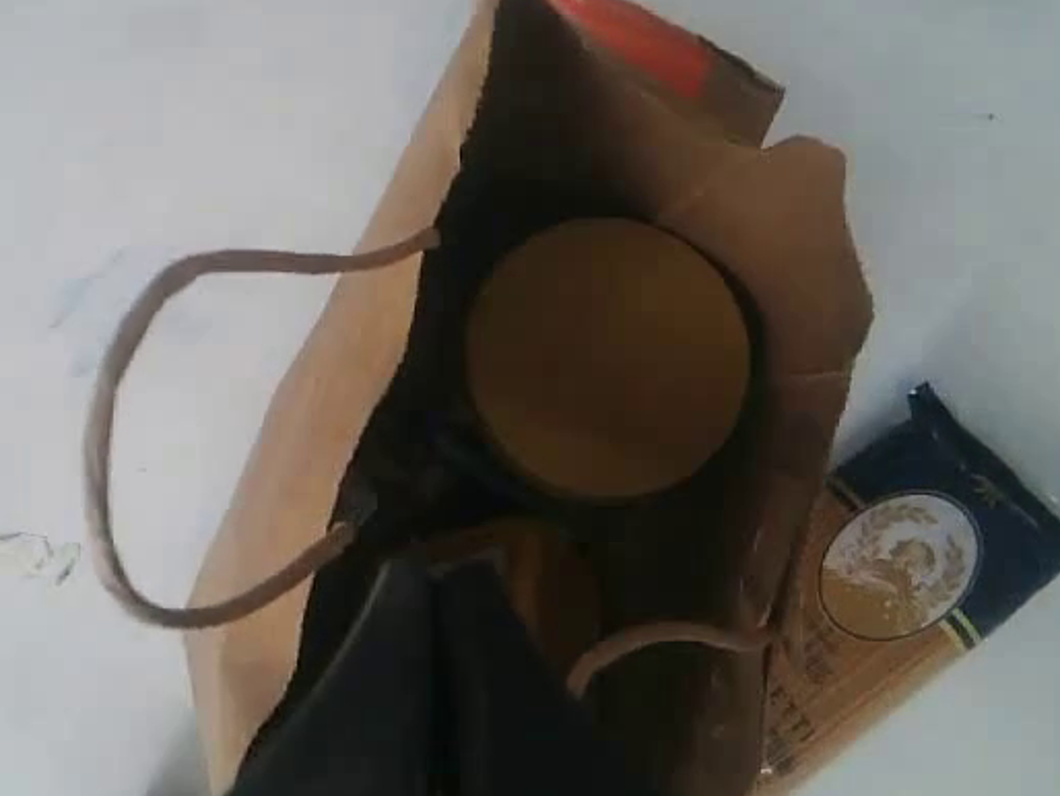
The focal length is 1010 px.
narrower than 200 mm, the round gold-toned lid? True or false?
true

